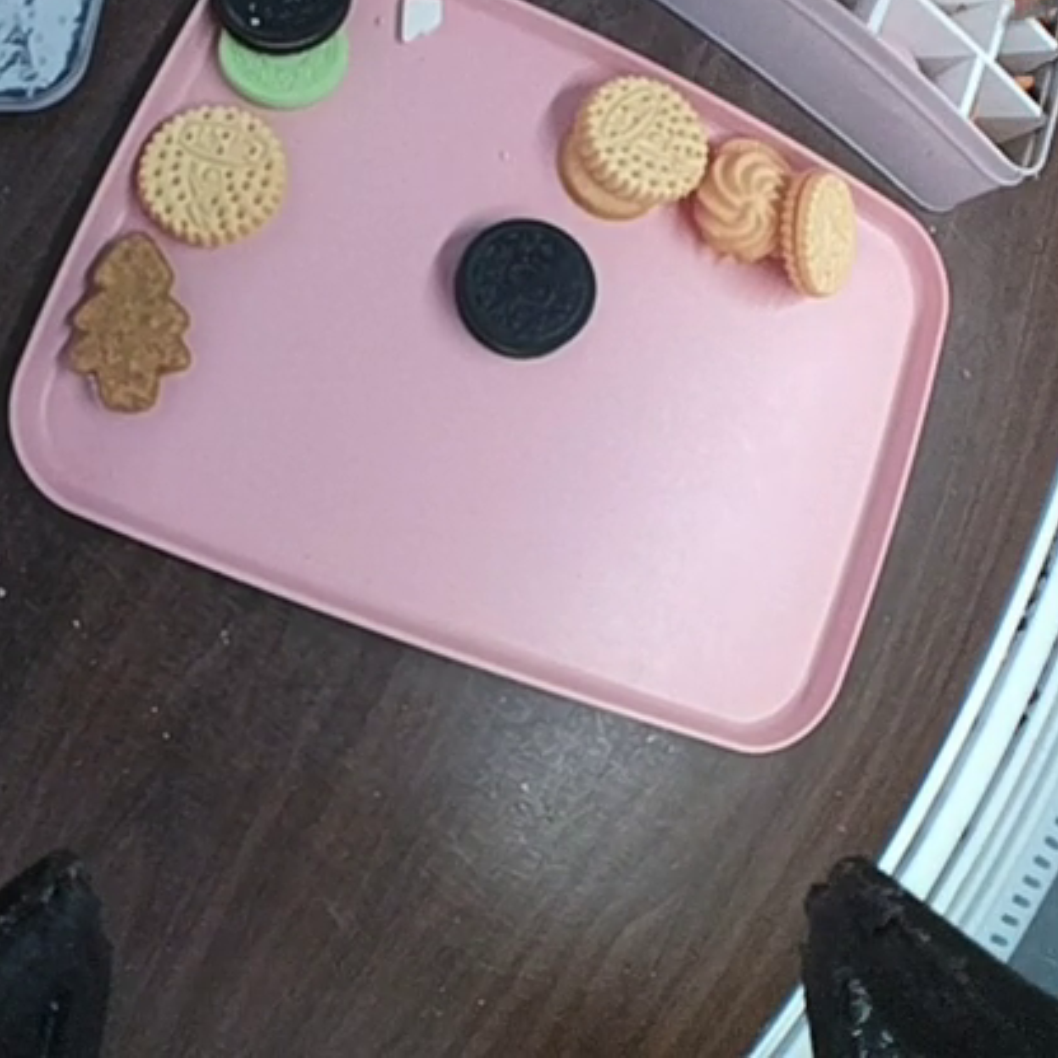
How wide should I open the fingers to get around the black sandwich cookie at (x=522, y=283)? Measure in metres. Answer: 0.045 metres
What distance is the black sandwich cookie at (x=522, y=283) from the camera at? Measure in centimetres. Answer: 27.0 centimetres
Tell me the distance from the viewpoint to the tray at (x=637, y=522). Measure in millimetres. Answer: 289 millimetres
